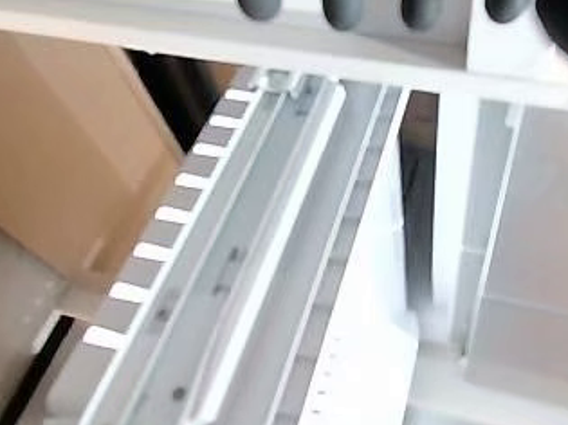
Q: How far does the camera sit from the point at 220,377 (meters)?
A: 0.322 m
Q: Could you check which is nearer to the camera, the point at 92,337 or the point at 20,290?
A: the point at 92,337
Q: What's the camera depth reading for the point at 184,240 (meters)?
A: 0.394 m
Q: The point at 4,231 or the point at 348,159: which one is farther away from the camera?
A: the point at 4,231
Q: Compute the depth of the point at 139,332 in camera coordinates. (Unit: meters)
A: 0.362 m
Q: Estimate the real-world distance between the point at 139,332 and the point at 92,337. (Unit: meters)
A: 0.036 m
